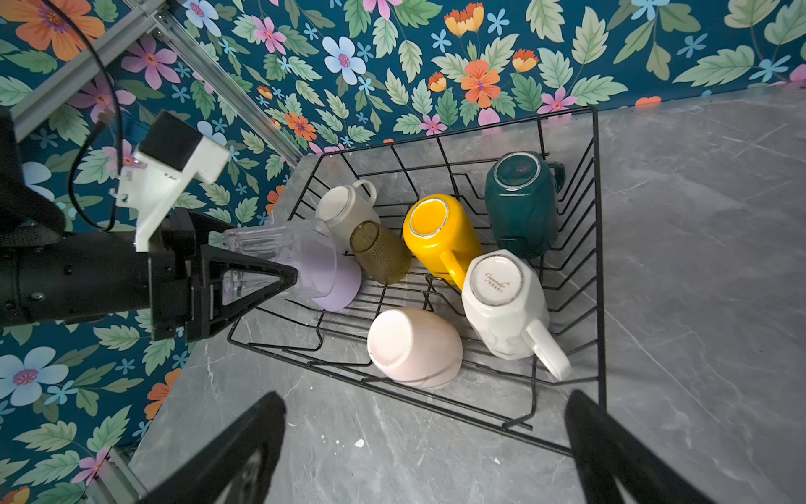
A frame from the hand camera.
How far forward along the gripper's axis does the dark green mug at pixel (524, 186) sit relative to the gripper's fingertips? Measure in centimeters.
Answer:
Approx. 21.1 cm.
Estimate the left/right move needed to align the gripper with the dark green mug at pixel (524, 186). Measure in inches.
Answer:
It comes to 4.1 in to the right.
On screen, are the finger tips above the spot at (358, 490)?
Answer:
Yes.
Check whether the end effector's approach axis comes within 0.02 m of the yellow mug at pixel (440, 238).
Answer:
no
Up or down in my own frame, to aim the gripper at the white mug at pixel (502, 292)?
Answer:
For pointing at the white mug at pixel (502, 292), the required vertical shift in the gripper frame is down.
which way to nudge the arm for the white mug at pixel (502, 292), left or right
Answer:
Easy: right.
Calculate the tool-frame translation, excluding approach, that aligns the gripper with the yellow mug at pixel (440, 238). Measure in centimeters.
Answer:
It's 2.6 cm to the right and 4.5 cm down in the gripper's frame.
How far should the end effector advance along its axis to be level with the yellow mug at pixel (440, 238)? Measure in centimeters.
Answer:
The yellow mug at pixel (440, 238): 22.0 cm.
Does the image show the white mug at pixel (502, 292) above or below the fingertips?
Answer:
The white mug at pixel (502, 292) appears above the fingertips in the image.
